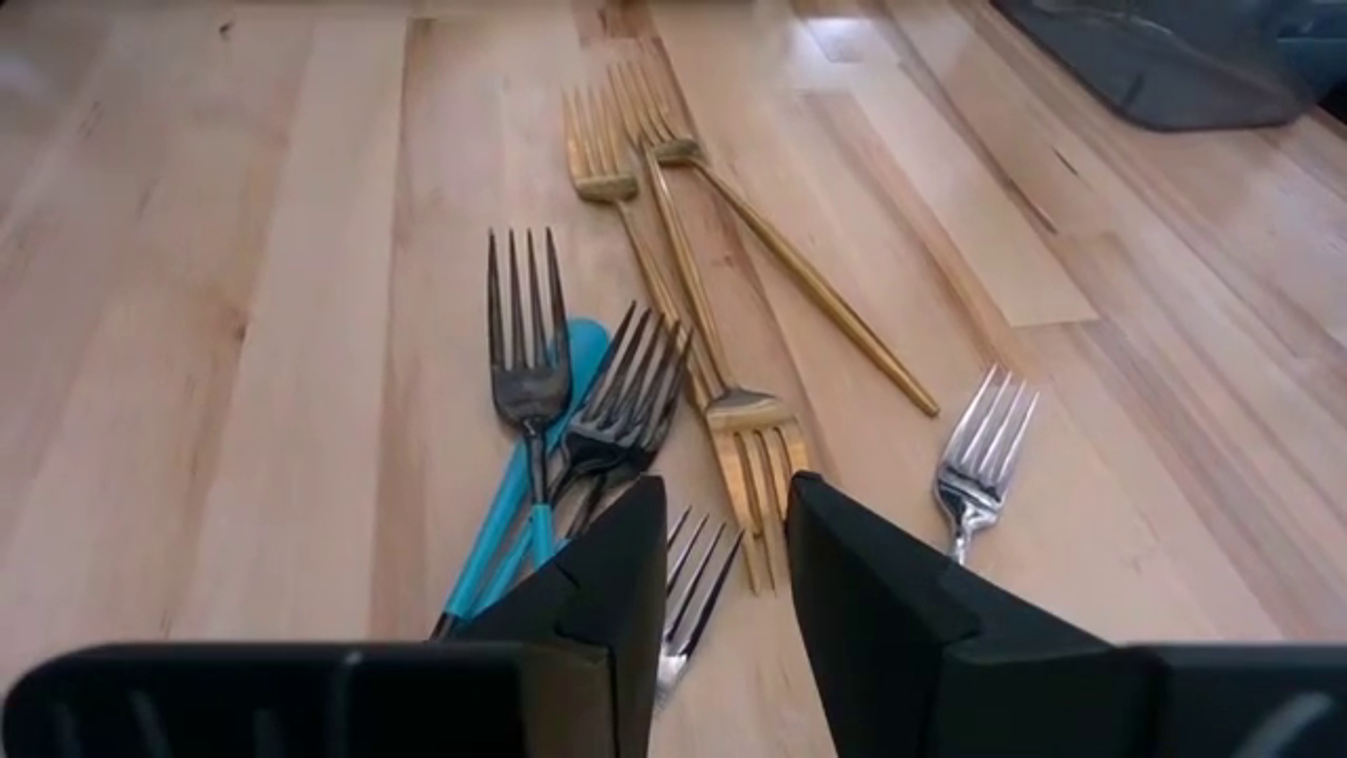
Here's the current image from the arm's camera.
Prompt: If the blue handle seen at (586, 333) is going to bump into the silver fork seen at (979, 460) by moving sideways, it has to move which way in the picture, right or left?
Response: right

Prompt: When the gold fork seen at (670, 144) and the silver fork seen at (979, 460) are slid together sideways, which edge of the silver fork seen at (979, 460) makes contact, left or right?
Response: left

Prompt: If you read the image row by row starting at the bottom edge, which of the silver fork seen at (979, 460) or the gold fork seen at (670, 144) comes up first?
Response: the silver fork

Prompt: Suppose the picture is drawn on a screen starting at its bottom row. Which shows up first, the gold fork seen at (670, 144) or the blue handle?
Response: the blue handle

